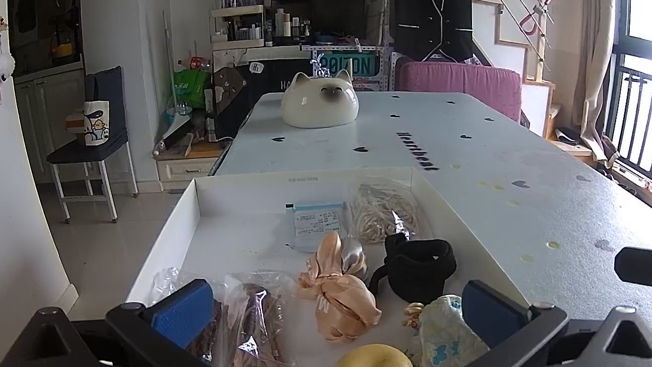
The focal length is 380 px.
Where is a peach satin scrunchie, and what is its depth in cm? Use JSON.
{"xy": [338, 291], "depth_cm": 26.3}
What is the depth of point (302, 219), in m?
0.427
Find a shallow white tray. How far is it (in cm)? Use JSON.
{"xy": [187, 216], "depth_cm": 39.2}
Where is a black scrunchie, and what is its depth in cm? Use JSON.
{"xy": [419, 266], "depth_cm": 28.7}
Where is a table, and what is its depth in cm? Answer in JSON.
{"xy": [490, 150], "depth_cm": 70.0}
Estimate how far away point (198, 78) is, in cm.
227.2
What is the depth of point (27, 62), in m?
2.133
